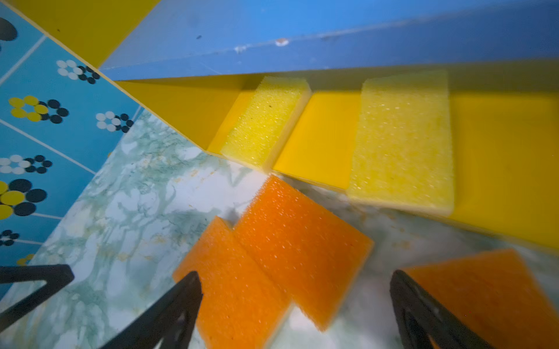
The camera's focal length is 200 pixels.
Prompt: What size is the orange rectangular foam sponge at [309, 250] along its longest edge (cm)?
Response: 11.0 cm

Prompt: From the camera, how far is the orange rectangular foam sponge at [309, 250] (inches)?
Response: 6.1 in

